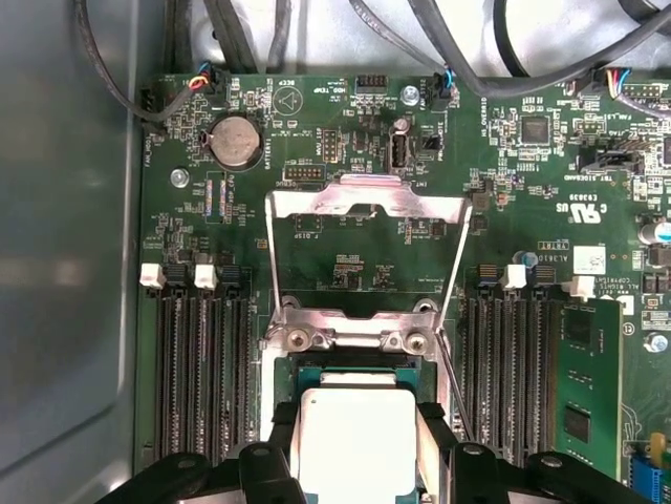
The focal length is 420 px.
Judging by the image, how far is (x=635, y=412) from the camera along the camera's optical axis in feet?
0.545

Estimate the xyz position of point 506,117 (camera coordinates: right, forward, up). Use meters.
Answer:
(0.072, 0.171, 0.058)

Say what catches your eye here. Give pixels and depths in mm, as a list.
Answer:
- memory stick (583, 389): 146 mm
- cpu cover (366, 194): 120 mm

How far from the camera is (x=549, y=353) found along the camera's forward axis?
16.3 cm

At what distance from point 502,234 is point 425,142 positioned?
0.049 meters

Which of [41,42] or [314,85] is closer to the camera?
[41,42]

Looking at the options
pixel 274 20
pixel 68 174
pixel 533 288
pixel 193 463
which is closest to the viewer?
pixel 193 463

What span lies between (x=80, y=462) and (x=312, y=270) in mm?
105

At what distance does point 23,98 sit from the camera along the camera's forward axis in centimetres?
11.2

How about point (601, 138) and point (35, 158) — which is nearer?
point (35, 158)

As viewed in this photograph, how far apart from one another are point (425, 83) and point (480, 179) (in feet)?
0.150

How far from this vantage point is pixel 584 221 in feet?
0.553

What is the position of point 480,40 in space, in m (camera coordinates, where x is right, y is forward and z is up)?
(0.065, 0.183, 0.096)

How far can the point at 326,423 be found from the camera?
15.3 cm

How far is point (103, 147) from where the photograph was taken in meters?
0.150

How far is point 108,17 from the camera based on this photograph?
150mm

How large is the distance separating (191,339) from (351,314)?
0.215 ft

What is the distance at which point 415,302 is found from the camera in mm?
169
